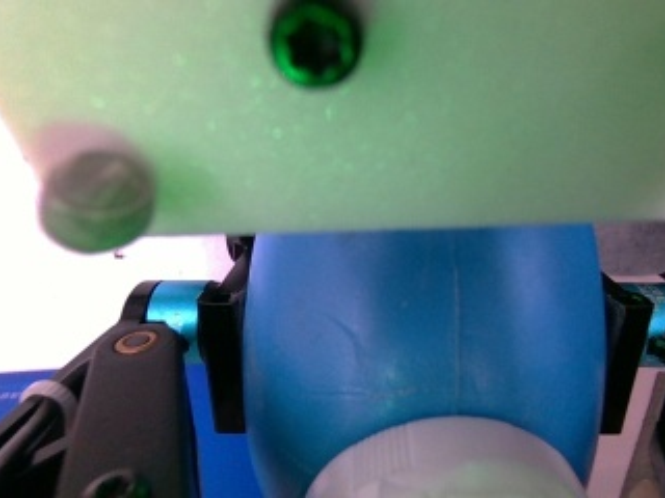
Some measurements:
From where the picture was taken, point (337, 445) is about 6.4 centimeters away.
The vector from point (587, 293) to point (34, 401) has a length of 8.7 centimeters.
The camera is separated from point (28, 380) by 32.4 centimeters.
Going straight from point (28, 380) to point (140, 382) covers 32.4 centimeters.
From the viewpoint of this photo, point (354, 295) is 6.5 centimeters away.
